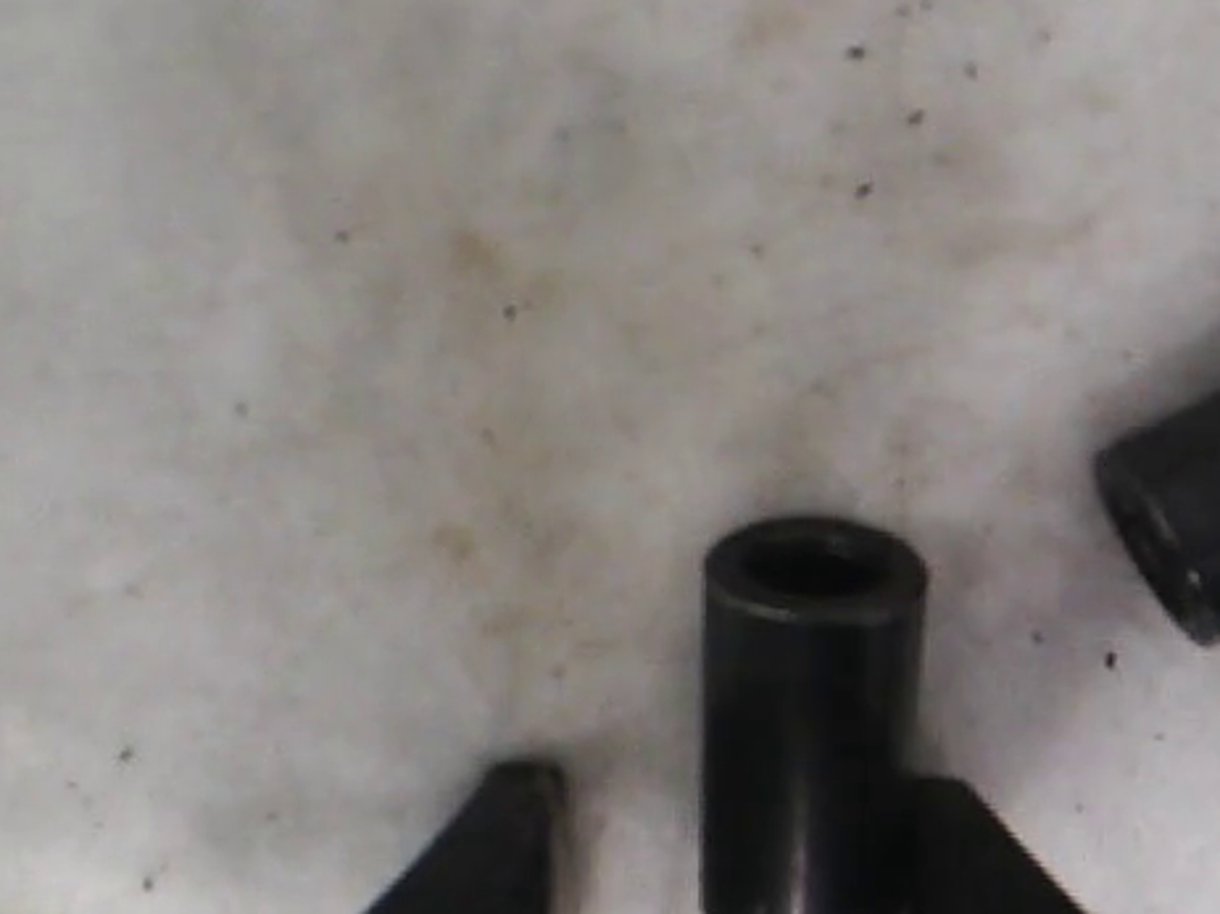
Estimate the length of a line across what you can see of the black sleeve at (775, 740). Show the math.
True size ≈ 1.6 cm
Endpoints: (705, 736), (905, 748)
Size in the image = √((905 - 705)² + (748 - 736)²) = 200 px
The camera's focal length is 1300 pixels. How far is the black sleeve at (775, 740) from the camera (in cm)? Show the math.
Distance from the camera = focal length · true size / size in the image = 1300 · 1.6 / 200 = 10.4 cm
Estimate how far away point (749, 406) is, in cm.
10.3
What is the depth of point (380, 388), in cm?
9.9
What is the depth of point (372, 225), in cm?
9.4
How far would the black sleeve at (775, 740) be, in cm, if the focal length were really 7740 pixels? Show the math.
Distance from the camera = focal length · true size / size in the image = 7740 · 1.6 / 200 = 61.9 cm
